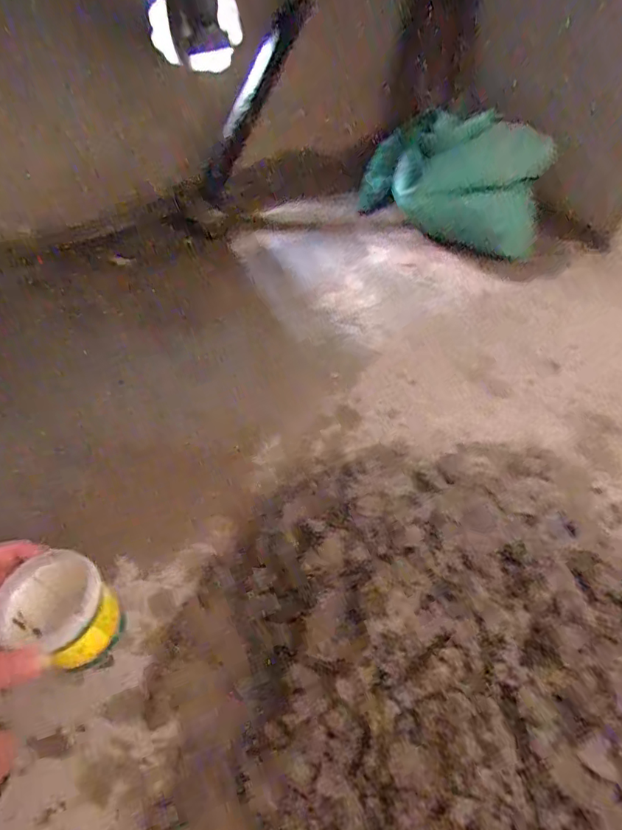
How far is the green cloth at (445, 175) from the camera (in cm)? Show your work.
Edge pixels: (362, 176), (536, 231)
True size ≈ 32.0 cm
Apparent size = √((536 - 362)² + (231 - 176)²) = 182 px
Focal length ≈ 500 px
Distance from the camera = focal length · true size / apparent size = 500 · 32.0 / 182 = 87.9 cm
